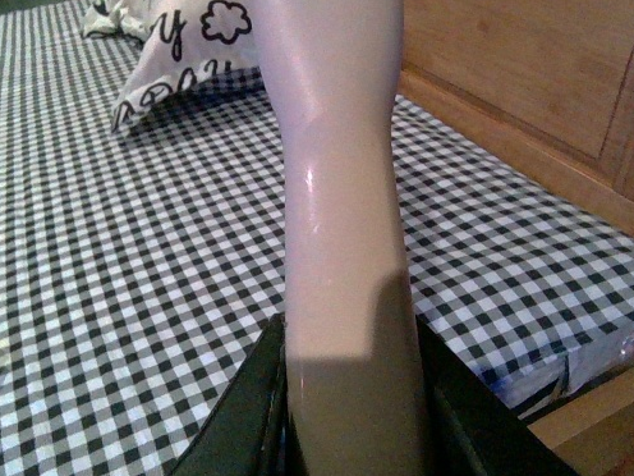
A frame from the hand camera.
<question>Check if the point at (196, 401) is closer to camera than the pale smooth plastic handle near (327, 99).</question>
<answer>No</answer>
<question>I'd like the distance from the camera to the point at (602, 117). I need it in millimetres. Leave out the unit.</question>
<answer>452</answer>
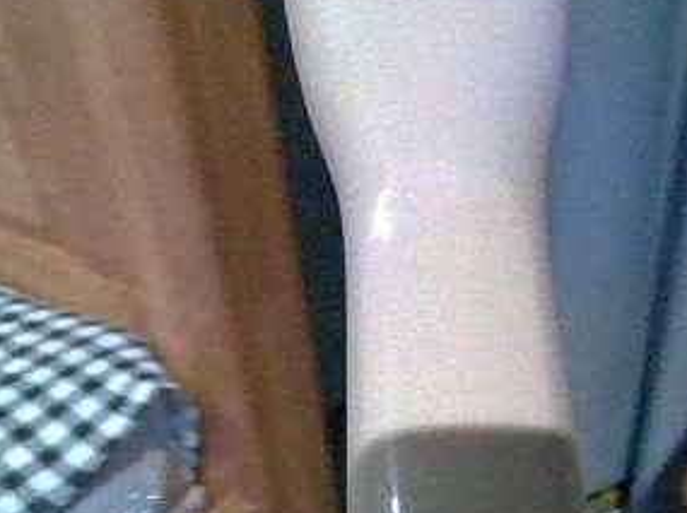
<question>Check if the point at (232, 230) is closer to camera than the point at (365, 114).</question>
<answer>No</answer>
<question>I'd like the distance from the camera to the brush handle near (439, 256). I need it in millimetres. Leave out the unit.</question>
<answer>97</answer>
